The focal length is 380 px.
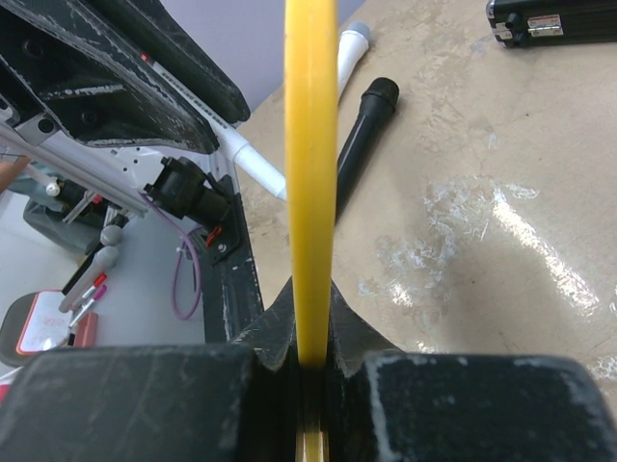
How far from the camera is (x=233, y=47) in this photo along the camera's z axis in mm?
761

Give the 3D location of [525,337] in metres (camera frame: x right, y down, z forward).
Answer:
(0.166, 0.080, 0.298)

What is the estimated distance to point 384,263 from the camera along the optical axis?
1.373 feet

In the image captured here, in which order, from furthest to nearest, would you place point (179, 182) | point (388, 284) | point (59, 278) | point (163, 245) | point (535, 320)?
1. point (59, 278)
2. point (163, 245)
3. point (179, 182)
4. point (388, 284)
5. point (535, 320)

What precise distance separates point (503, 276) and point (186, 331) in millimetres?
461

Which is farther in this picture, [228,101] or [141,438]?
[228,101]

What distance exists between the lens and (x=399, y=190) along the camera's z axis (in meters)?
0.453

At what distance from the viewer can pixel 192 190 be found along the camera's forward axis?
0.598 meters

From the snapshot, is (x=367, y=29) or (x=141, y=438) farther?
(x=367, y=29)

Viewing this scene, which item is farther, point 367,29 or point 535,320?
point 367,29

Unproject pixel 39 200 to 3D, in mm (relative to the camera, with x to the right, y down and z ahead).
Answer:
(-1148, -151, 1552)

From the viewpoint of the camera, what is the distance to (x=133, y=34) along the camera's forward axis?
132mm

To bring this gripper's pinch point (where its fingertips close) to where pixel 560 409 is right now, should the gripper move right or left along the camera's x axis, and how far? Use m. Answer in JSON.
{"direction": "right", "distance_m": 0.021}

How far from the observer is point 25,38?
0.474 ft

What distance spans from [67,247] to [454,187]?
7.697ft

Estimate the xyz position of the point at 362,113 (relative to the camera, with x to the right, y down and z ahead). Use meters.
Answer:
(0.061, -0.165, 0.503)

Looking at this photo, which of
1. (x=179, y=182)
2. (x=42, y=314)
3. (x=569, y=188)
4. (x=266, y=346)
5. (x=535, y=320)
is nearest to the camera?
(x=266, y=346)

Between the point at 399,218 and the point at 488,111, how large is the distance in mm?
156

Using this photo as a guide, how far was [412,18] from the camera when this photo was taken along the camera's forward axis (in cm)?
60.0

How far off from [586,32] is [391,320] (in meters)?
0.343

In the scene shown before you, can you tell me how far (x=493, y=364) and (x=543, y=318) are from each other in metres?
0.314

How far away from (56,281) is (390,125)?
2.732 metres

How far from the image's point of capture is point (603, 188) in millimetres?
312

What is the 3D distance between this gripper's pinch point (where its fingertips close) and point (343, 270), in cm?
30.4

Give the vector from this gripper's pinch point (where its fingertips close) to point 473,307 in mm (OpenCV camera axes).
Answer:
(141, 45, 185)

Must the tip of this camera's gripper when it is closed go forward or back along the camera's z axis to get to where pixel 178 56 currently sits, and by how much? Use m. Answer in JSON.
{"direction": "back", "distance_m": 0.018}

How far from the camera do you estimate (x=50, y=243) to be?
2618mm
